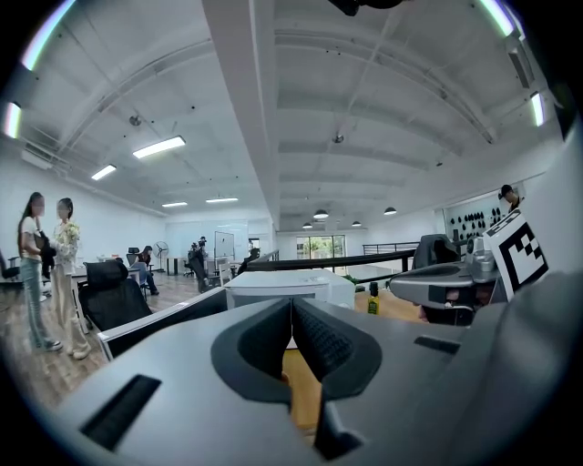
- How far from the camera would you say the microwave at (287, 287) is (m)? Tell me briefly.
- It's 0.47 meters away.
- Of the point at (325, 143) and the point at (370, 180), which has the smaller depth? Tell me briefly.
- I'd say the point at (325, 143).
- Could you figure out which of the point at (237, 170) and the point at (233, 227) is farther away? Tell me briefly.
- The point at (233, 227), by depth.
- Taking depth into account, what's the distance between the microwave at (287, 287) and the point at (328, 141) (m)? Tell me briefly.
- The distance is about 4.20 meters.
